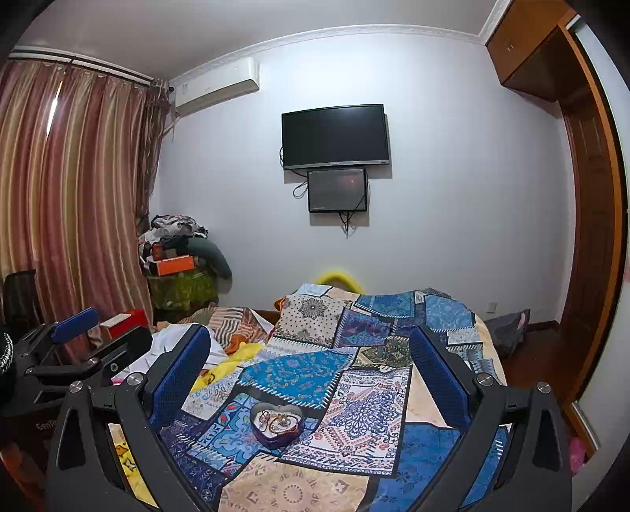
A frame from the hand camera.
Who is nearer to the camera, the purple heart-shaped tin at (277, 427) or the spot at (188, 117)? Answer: purple heart-shaped tin at (277, 427)
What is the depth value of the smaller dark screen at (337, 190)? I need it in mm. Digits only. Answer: 1544
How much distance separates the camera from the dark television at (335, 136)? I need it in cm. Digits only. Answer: 147.9
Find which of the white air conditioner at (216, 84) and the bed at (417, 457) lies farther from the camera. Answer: white air conditioner
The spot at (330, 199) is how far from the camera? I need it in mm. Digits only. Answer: 1569
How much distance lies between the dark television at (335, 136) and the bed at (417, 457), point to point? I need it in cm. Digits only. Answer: 167.2
